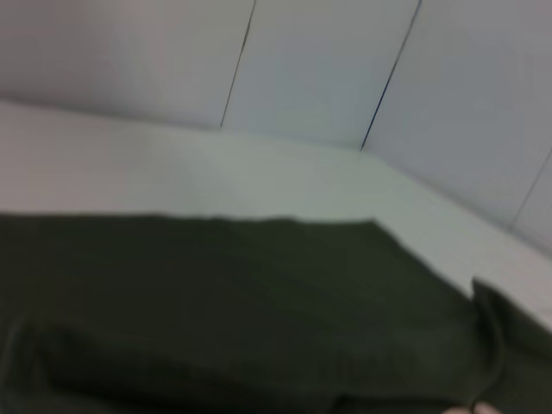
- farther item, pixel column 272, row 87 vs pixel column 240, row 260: Pixel column 272, row 87.
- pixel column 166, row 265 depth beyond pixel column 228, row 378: 10.4 cm.
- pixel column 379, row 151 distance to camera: 112.1 cm.
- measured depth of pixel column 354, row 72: 104.0 cm.
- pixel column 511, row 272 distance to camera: 70.3 cm.
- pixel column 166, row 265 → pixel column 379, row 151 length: 75.9 cm.
